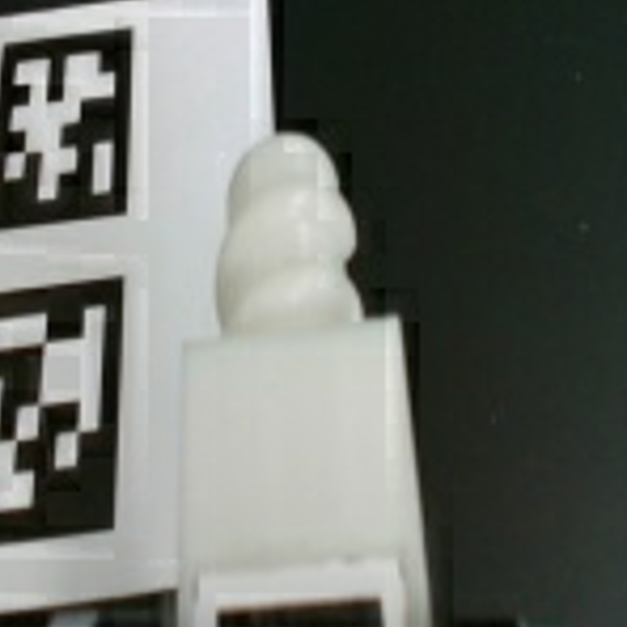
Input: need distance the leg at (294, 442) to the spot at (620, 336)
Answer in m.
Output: Approx. 0.148 meters
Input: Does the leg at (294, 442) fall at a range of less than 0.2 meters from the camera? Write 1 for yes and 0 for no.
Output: 1
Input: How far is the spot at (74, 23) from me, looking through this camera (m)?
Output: Approx. 0.238 meters
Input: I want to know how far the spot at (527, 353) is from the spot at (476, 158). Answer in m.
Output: Approx. 0.042 meters
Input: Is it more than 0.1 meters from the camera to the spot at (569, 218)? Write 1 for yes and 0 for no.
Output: 1
